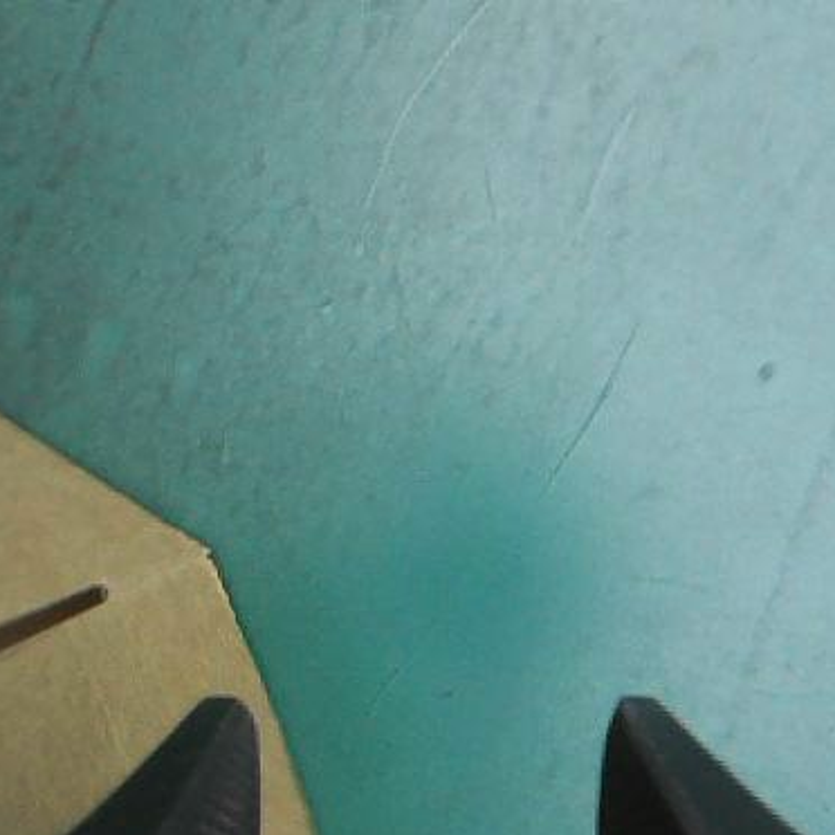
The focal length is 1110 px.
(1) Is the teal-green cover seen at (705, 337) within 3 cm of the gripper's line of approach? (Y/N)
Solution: N
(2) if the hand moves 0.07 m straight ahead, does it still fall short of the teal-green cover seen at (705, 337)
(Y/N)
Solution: Y
